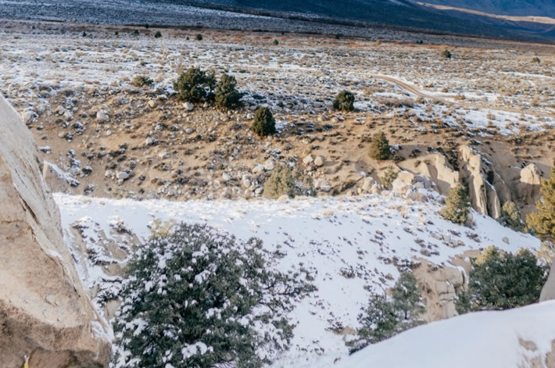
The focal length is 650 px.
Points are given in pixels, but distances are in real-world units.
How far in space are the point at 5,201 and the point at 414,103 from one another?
117ft

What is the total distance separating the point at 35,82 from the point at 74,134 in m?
7.26

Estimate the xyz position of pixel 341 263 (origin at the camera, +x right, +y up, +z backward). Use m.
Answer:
(1.78, -2.26, -19.69)

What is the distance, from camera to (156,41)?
65.7 m

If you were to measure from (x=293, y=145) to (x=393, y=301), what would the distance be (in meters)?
14.6

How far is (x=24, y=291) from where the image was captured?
26.4 feet

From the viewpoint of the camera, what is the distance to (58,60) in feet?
145

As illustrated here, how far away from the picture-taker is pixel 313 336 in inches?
634

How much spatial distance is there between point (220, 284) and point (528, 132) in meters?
28.2

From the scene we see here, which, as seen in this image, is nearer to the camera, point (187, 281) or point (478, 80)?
point (187, 281)

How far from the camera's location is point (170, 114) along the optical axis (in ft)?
107

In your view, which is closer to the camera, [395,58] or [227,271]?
[227,271]

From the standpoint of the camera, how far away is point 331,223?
2146 centimetres

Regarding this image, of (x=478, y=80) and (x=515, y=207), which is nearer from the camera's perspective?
(x=515, y=207)

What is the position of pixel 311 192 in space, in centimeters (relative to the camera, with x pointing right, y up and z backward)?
(132, -29, -2728)

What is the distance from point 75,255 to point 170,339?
3325 mm

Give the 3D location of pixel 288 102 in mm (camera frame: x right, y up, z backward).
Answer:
(587, 4733, -37587)

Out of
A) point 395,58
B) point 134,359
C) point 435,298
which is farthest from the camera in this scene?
point 395,58

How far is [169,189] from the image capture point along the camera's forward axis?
1077 inches

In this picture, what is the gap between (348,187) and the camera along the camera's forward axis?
2854 centimetres

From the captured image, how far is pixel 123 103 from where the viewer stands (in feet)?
109

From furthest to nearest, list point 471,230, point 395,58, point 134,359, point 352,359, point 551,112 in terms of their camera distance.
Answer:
point 395,58
point 551,112
point 471,230
point 134,359
point 352,359

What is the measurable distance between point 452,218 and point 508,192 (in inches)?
296
